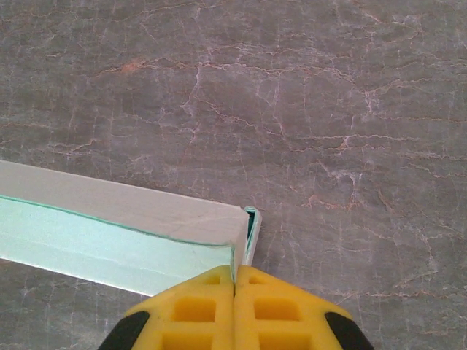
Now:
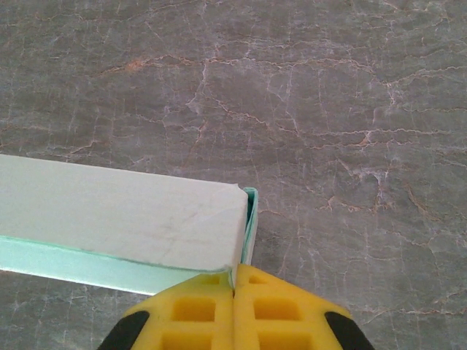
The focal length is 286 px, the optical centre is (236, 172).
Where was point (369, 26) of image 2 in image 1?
[352, 37]
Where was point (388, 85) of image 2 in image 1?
[366, 94]
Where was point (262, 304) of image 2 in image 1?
on the gripper
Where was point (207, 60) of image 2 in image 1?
[201, 64]
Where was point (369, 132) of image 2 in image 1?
[347, 137]
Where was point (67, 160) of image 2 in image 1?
[68, 157]
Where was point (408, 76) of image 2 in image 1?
[385, 86]
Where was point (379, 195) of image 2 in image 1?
[353, 194]
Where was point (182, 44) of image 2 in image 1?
[177, 47]
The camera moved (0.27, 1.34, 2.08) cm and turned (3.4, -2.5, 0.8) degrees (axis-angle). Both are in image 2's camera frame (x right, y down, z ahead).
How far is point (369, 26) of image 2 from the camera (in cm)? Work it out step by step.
In image 1: (352, 37)
Lens distortion: small
Corrected for the turn = (352, 37) rotated by (-3.4, 2.5, -0.8) degrees = (362, 53)
Disparity in y = 53 − 26 = 27 px
Pixels from centre = 53 − 172 = -119 px
Depth = (focal length × move down − pixels from centre × move ahead) / disparity = (286 × 1.34 − (-119) × 2.08) / 27 = (383.24 − (-247.52)) / 27 = 630.76 / 27 = 23.4 cm
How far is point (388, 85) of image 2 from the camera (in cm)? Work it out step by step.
In image 1: (366, 94)
Lens distortion: small
Corrected for the turn = (366, 94) rotated by (-3.4, 2.5, -0.8) degrees = (378, 109)
Disparity in y = 109 − 85 = 24 px
Pixels from centre = 109 − 172 = -63 px
Depth = (focal length × move down − pixels from centre × move ahead) / disparity = (286 × 1.34 − (-63) × 2.08) / 24 = (383.24 − (-131.04)) / 24 = 514.28 / 24 = 21.4 cm
